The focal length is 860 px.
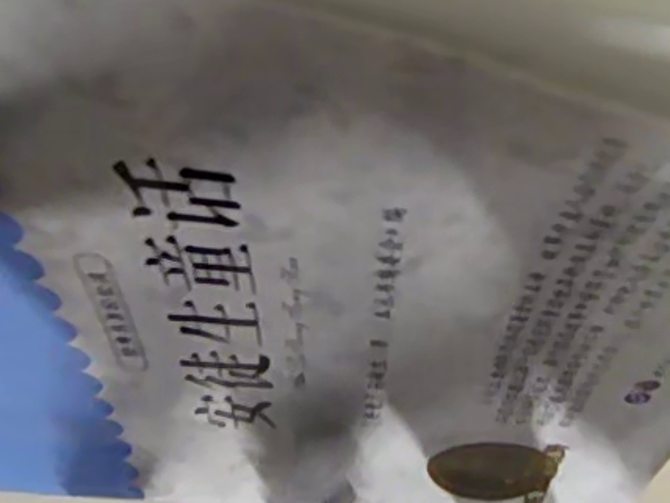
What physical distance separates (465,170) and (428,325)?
0.04 metres

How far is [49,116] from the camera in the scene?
10.3cm

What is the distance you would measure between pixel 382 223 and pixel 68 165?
0.132 ft

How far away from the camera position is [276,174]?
11.0cm

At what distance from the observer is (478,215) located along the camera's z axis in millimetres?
113

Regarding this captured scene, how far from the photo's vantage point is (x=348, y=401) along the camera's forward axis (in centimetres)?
15.7

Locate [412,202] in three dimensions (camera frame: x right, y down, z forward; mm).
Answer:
(10, -6, 112)

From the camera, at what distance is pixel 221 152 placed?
10.7 cm

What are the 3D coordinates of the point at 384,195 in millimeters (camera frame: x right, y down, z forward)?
(7, -7, 111)

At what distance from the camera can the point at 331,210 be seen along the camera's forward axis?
0.11 m

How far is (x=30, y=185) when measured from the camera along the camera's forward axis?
0.366 feet

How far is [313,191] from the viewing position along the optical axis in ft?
0.37

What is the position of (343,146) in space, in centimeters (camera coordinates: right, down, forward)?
(0.1, -1.3, 10.6)

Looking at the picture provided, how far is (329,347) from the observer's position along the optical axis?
0.14 metres
